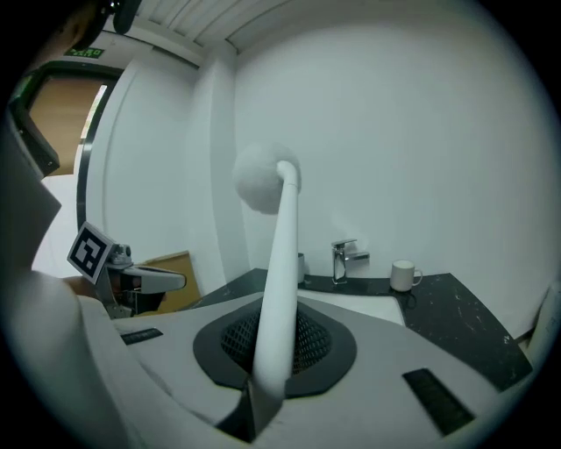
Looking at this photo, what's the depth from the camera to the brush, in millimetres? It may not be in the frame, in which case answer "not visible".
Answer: Roughly 82 millimetres.
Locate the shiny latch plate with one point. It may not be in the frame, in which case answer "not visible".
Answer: not visible
